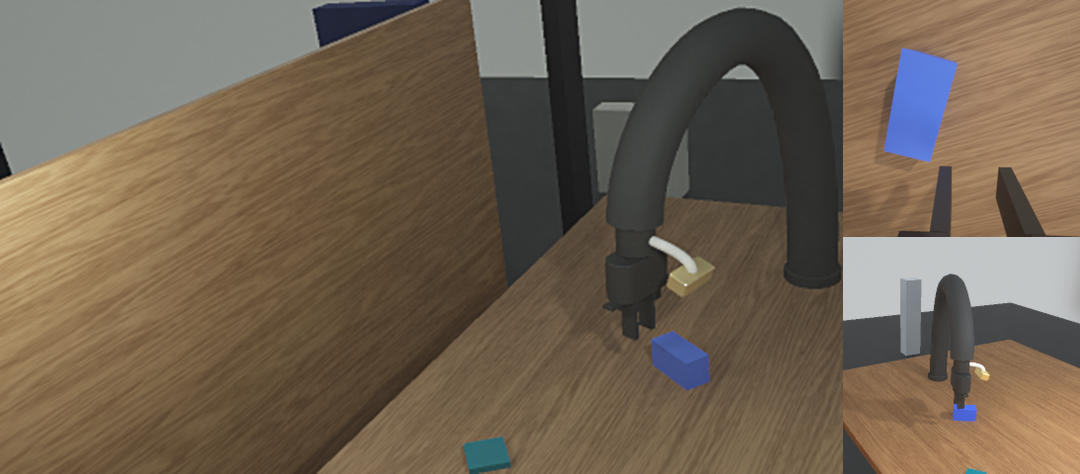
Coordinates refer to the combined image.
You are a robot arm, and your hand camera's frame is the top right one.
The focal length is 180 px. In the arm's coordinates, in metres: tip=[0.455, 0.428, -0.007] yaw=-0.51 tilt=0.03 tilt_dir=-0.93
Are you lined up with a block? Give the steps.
Block: pixel (918, 103)
Spot straight below the gripper: (965, 133)
Error right in the picture ≈ -0.039 m
Error up in the picture ≈ 0.045 m
Picture right, in the arm's axes = (cos(yaw), sin(yaw)) = (cos(-0.51), sin(-0.51)) = (0.873, -0.488)
Picture up, in the arm's axes = (-sin(yaw), cos(yaw)) = (0.488, 0.873)
Move = error right · picture right + error up · picture up = -0.039 · (0.873, -0.488) + 0.045 · (0.488, 0.873) = (-0.012, 0.058) m
Goal = tip + move = (0.455, 0.428) + (-0.012, 0.058) = (0.443, 0.486) m
Length of the move = √((-0.012)² + 0.058²) = 0.059 m
Lined up (within 0.02 m)? 0.059 ≥ 0.02, so no
